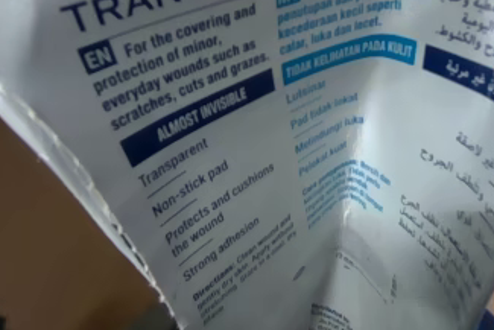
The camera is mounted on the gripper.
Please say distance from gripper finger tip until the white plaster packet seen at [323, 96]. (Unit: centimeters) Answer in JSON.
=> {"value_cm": 4.0}
